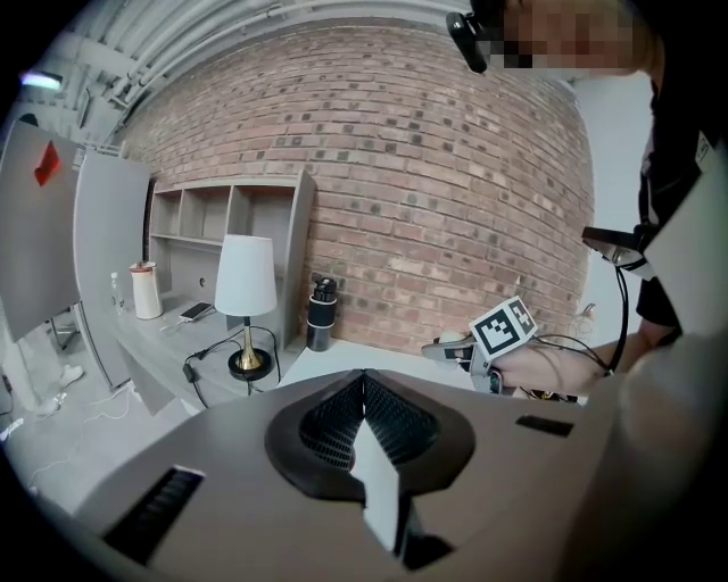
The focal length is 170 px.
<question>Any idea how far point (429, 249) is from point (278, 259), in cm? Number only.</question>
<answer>55.8</answer>
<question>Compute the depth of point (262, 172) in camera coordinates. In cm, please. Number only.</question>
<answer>56.9</answer>
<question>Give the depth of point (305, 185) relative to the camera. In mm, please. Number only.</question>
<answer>478</answer>
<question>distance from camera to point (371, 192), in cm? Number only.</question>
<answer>55.2</answer>
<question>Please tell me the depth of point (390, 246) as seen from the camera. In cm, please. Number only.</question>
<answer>58.5</answer>
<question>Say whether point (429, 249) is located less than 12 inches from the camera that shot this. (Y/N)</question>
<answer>N</answer>
